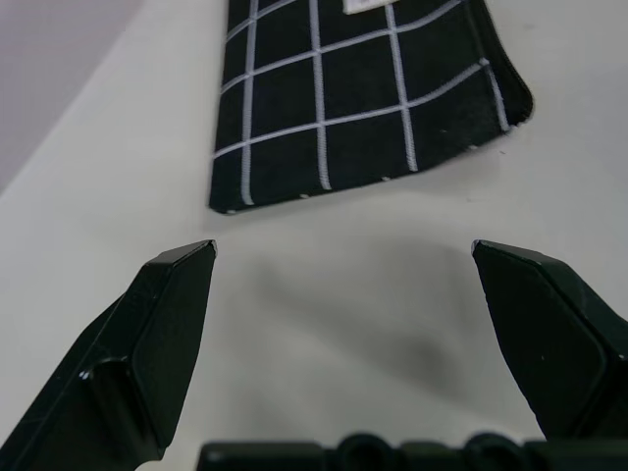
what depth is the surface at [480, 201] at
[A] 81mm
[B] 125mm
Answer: B
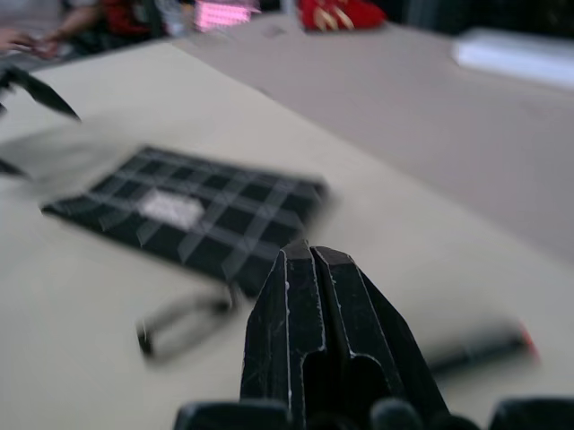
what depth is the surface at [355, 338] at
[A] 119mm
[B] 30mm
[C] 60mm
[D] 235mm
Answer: C
